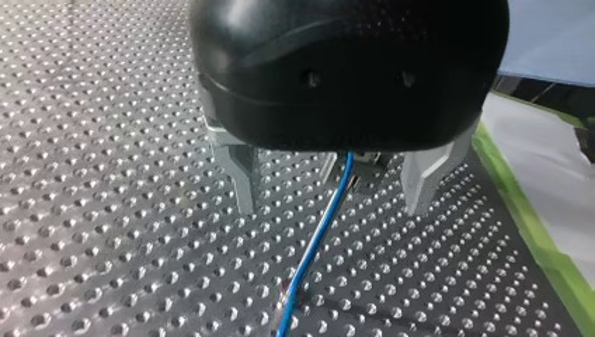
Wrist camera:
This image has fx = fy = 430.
Prompt: closest to cam between the surface at (62, 44) and the surface at (331, 253)?
Response: Should be the surface at (331, 253).

Prompt: Could you tell me how far apart the surface at (39, 96) and the surface at (62, 44) really are?
Response: approx 10.5cm

Prompt: Please give distance of the surface at (331, 253) from the surface at (11, 153).
Response: Approximately 24.7cm.

Prompt: the surface at (380, 226) or the surface at (11, 153) nearer to camera
Response: The surface at (11, 153), I think.

Prompt: How far does the surface at (570, 131) lie from the point of view of this shot?
Response: Roughly 77.1cm from the viewpoint.

Prompt: Length of the straight line joining the surface at (570, 131) and the surface at (380, 226)?
Response: That's roughly 57.9cm.

